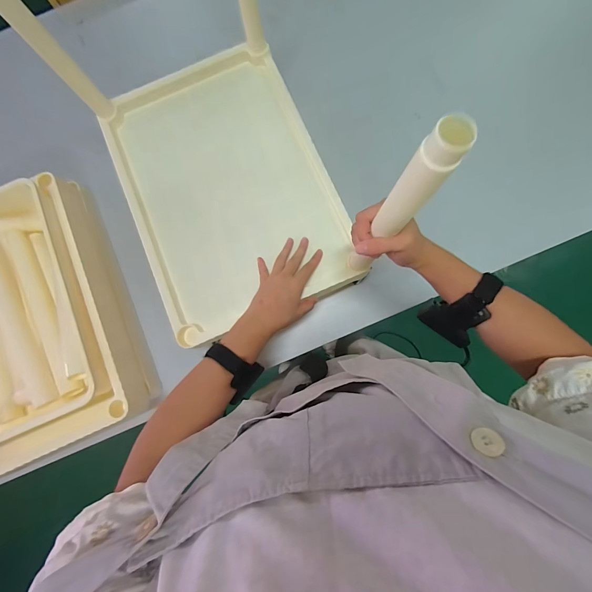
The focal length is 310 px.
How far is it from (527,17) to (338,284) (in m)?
1.086

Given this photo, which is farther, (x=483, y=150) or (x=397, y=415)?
(x=483, y=150)

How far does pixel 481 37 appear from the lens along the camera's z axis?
101.3cm

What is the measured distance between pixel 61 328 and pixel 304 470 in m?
0.483

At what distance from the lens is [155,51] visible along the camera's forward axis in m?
0.869

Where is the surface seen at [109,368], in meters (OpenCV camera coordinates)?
(-0.307, 0.119, 0.515)

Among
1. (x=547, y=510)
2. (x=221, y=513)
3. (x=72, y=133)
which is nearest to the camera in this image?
(x=547, y=510)

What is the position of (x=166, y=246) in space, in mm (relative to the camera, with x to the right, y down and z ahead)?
(-223, -86, 539)

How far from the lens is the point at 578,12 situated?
2.738 feet

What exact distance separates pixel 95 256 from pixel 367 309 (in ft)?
1.695

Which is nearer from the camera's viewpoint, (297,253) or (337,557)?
(337,557)

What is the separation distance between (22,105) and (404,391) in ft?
4.580

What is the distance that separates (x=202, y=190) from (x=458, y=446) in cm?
52.3

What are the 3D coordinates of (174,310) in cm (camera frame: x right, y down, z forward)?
(-19.9, 2.4, 51.3)

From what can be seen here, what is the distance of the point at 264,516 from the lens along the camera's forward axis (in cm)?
18.3

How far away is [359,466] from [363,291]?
1.401ft

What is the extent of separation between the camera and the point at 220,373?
1.300ft

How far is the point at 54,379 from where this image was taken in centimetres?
48.3

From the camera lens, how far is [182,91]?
592 millimetres

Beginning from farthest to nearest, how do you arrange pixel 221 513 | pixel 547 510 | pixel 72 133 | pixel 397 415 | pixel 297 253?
pixel 72 133 → pixel 297 253 → pixel 397 415 → pixel 221 513 → pixel 547 510

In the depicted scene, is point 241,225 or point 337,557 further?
point 241,225

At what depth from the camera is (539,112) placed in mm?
998

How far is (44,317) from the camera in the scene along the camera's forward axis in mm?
510
